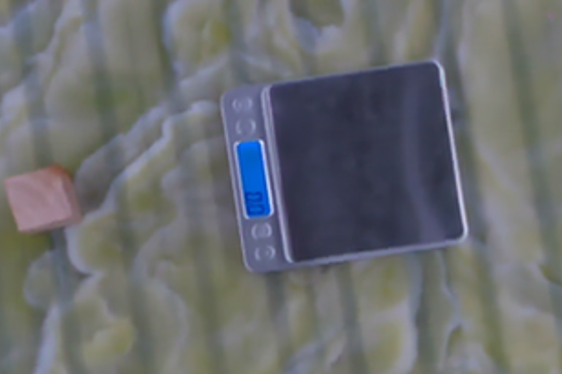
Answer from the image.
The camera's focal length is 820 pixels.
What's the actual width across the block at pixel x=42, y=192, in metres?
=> Around 0.035 m
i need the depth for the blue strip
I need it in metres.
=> Around 0.467 m
